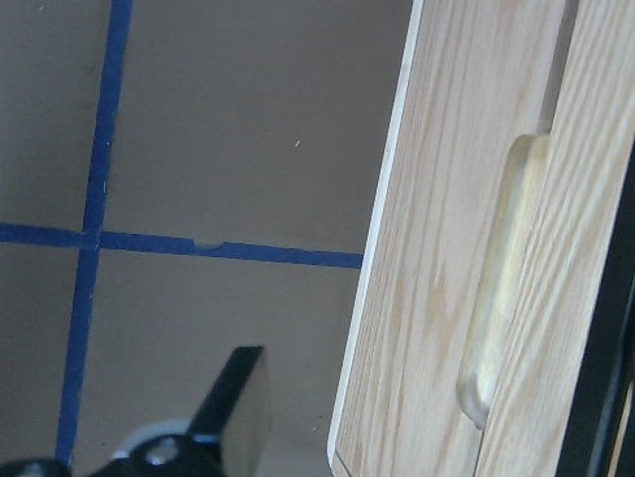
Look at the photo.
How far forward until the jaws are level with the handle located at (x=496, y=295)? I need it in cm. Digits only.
10.4
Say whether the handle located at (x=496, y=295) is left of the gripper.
no
